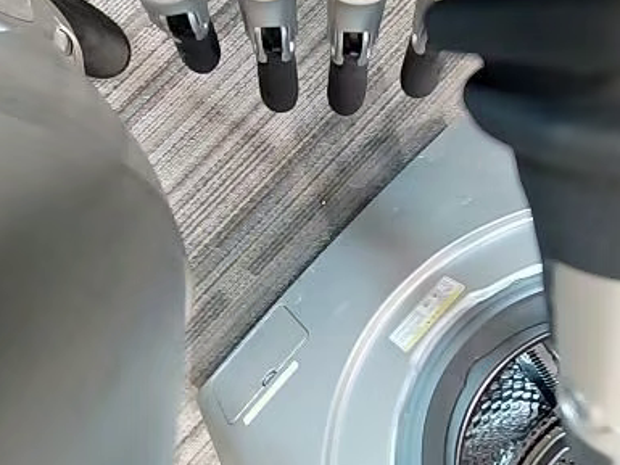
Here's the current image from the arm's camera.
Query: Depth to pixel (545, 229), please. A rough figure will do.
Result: 6 cm.
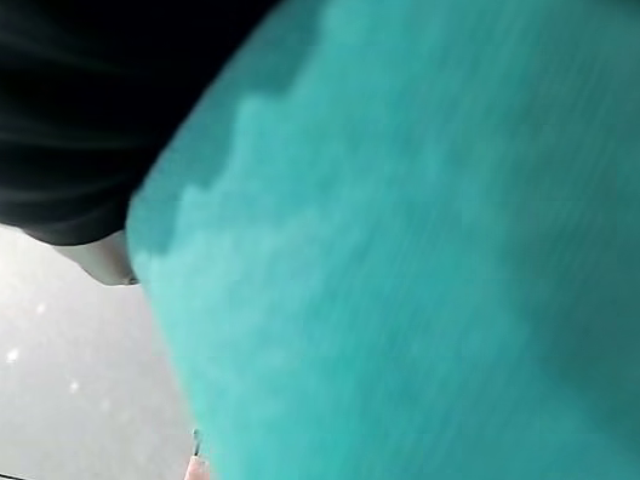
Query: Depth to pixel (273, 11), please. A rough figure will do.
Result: 5 cm.
